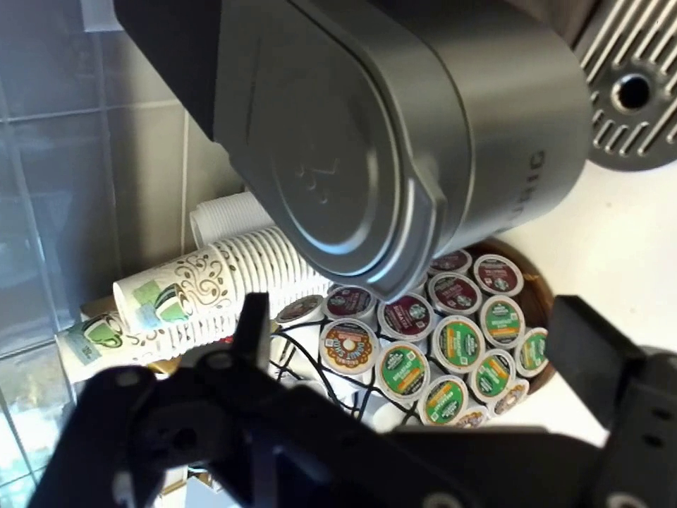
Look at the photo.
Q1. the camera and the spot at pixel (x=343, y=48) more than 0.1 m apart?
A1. yep

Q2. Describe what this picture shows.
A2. A gray Keurig coffee maker sits on a white counter near a tiled wall, with stacks of paper cups and a collection of coffee pods beside it, and dark gripper parts in the foreground.

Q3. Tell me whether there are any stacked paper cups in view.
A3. Yes, there are stacks of paper cups lying on their sides at the left.

